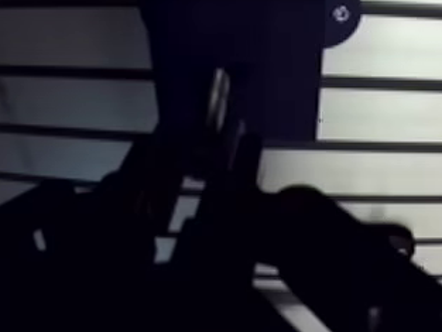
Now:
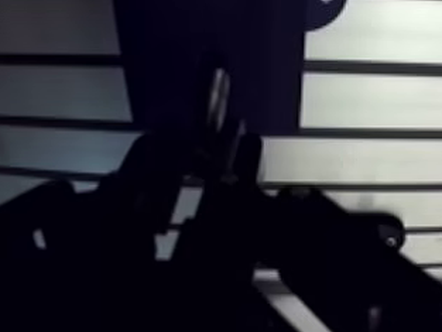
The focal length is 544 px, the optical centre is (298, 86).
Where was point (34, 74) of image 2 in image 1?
[63, 86]
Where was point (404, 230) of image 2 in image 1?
[414, 241]
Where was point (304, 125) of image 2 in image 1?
[321, 137]
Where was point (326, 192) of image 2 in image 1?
[340, 203]
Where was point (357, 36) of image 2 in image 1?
[371, 53]
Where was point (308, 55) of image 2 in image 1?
[325, 71]
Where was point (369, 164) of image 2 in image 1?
[381, 176]
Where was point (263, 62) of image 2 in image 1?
[283, 76]
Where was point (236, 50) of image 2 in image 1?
[258, 64]
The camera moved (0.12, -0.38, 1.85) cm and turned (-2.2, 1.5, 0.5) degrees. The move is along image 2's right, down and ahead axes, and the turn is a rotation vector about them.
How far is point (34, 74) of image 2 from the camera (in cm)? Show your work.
Match in image 1: (63, 86)
Lens distortion: too large to triangulate
Depth ≈ 30.2 cm
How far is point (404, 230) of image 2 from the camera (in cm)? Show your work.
Match in image 1: (414, 241)
Lens distortion: too large to triangulate
Depth ≈ 38.7 cm
